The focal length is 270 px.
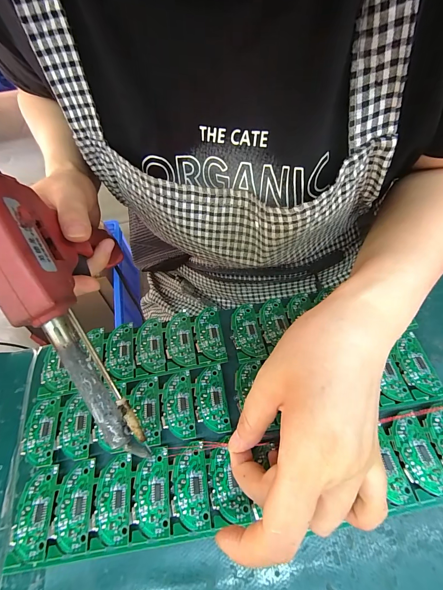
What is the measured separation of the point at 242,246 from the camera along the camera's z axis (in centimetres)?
21.9

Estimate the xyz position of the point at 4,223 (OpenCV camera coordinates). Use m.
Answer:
(-0.111, -0.037, 0.141)

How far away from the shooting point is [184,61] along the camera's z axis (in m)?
0.170

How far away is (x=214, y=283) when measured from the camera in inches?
13.75

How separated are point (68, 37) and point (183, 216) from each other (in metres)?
0.120

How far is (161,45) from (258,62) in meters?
0.060

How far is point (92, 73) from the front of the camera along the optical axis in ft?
0.579

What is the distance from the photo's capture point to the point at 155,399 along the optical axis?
201mm

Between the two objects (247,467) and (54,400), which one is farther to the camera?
(54,400)

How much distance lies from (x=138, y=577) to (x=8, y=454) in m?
0.121

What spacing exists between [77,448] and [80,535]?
0.155 ft

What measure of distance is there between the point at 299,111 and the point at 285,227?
0.215 ft

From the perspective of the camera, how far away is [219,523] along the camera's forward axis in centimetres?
16.1

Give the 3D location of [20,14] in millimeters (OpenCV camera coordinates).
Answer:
(-112, -157, 155)

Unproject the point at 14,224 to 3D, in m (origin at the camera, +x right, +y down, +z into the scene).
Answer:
(-0.109, -0.038, 0.146)

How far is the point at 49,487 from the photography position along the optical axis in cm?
17.6

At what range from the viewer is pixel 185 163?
21.1 cm

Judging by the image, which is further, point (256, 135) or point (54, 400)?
point (54, 400)

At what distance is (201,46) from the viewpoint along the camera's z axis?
16.4 centimetres

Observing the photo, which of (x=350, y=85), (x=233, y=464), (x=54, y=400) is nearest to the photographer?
(x=350, y=85)

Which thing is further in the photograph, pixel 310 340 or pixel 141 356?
pixel 141 356

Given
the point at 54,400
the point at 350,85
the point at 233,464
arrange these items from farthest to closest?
the point at 54,400 → the point at 233,464 → the point at 350,85
